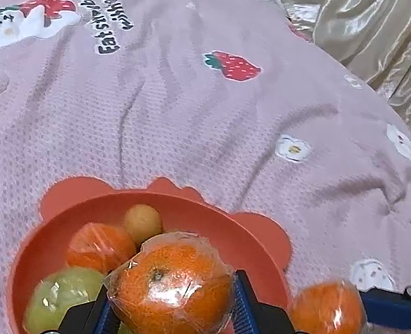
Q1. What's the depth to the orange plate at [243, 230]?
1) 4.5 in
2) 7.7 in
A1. 2) 7.7 in

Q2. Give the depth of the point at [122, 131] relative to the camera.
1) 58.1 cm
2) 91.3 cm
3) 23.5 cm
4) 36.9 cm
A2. 3) 23.5 cm

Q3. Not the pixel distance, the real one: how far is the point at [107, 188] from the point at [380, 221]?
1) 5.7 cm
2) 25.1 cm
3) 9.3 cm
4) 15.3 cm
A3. 2) 25.1 cm

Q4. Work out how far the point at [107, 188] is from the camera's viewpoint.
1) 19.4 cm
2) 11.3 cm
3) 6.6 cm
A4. 1) 19.4 cm

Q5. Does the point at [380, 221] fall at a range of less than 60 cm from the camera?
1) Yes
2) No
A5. 1) Yes

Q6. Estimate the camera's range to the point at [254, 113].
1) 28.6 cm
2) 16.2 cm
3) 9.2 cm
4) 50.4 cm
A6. 1) 28.6 cm

